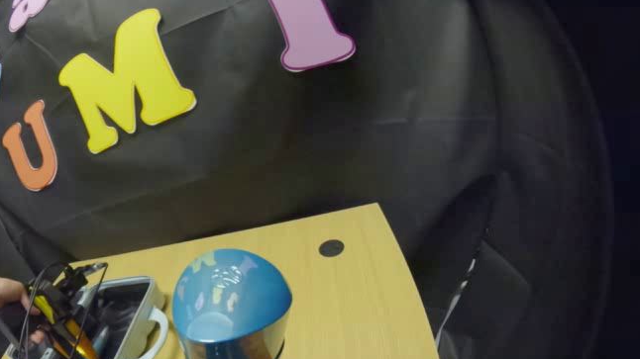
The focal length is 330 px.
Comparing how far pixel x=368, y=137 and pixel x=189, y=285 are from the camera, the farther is pixel x=368, y=137.
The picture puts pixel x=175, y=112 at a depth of 71.4 cm.
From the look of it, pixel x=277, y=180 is 81.3 cm from the camera.
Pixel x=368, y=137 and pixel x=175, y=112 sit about 45.8 cm from each other.
